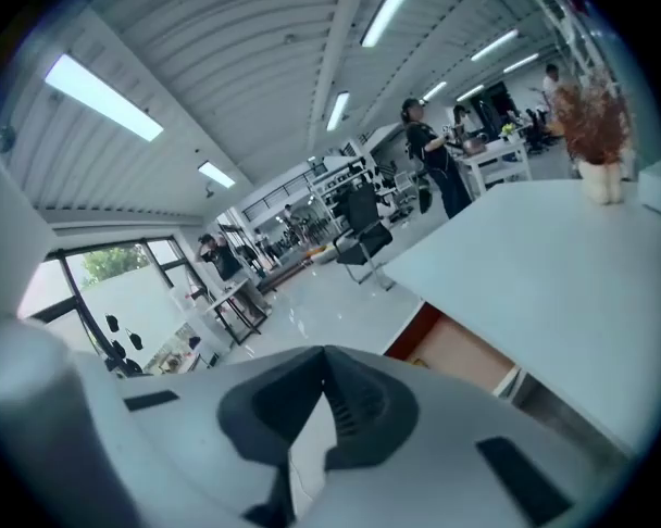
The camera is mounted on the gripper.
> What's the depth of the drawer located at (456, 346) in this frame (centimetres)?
36.2 cm, roughly.
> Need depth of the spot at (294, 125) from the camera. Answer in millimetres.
That's 2769 mm.
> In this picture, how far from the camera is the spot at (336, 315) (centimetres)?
Approximately 173.2 cm.
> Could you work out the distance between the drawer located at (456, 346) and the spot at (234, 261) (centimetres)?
I get 300.0 cm.
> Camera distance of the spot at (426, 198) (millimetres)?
Close to 1739 mm.
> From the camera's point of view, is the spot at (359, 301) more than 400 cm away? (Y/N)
N
